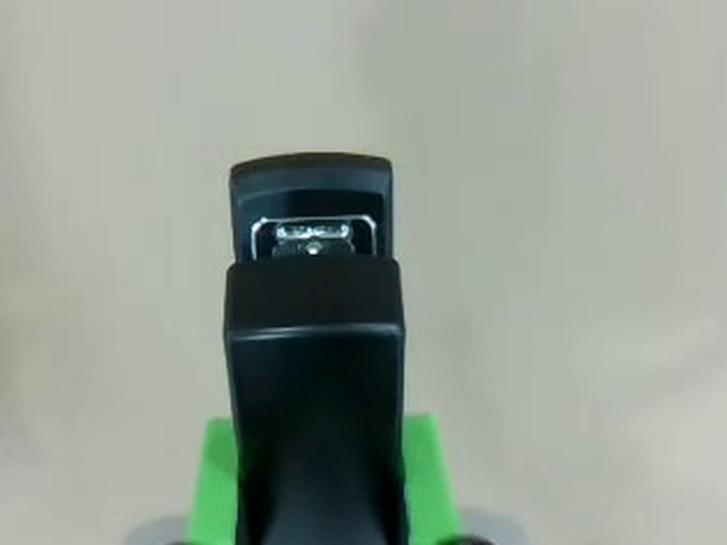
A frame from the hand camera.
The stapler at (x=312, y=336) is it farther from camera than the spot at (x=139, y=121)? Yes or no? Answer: No.
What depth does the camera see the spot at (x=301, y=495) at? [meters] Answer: 0.127 meters.
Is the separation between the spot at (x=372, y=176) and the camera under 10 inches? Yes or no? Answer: Yes.
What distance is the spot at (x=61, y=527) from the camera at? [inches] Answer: 16.9 inches.
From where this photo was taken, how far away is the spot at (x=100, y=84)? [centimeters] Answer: 29.6 centimeters.
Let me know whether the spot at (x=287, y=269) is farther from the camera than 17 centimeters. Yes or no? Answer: No.
